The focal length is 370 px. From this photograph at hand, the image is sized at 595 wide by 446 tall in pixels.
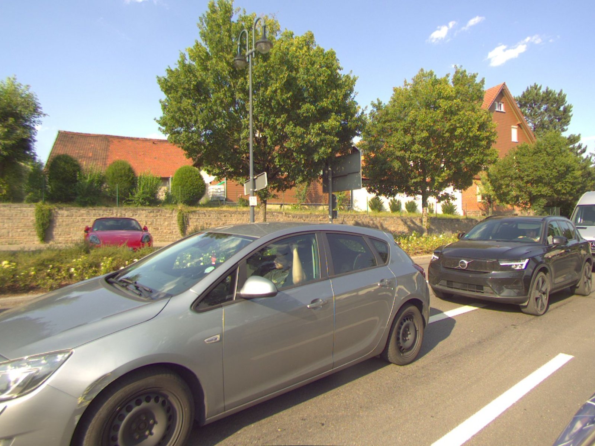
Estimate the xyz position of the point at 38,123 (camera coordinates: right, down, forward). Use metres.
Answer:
(-14.26, -5.30, 20.47)

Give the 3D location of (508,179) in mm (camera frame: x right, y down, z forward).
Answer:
(13688, -2730, 23721)

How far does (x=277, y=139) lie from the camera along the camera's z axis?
12.1 metres

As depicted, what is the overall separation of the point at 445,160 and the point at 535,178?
22.1 feet

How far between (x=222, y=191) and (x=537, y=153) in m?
20.3

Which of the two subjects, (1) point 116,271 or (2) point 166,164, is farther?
(2) point 166,164

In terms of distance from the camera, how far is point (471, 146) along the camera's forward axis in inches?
668

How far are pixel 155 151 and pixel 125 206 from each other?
859 inches

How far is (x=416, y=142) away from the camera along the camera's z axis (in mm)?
17659

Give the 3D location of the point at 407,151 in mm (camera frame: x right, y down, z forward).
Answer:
(5001, -3117, 16631)

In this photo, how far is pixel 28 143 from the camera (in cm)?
1943

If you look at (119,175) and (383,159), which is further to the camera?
(119,175)

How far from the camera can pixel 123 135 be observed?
42169mm

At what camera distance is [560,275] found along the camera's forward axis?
6571mm

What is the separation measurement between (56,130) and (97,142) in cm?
436

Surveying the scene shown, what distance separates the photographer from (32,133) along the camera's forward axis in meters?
19.7

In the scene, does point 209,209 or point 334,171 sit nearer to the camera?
point 334,171

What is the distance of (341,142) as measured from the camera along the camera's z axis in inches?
539

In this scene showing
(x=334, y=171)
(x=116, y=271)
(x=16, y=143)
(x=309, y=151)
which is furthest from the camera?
(x=16, y=143)

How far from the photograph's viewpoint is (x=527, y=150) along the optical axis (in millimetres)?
23442

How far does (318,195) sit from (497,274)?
23.1 metres

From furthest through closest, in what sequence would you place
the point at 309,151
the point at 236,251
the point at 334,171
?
the point at 334,171
the point at 309,151
the point at 236,251

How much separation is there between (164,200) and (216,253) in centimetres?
2121
